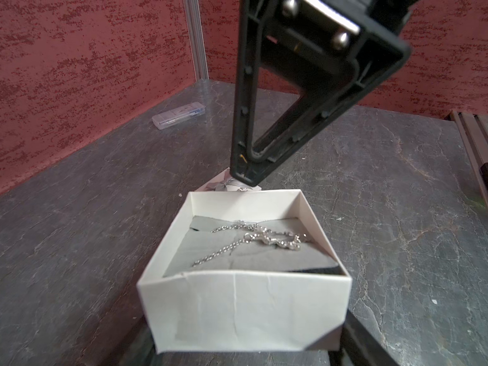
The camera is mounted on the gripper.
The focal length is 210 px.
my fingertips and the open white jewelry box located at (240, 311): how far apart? 1.0 in
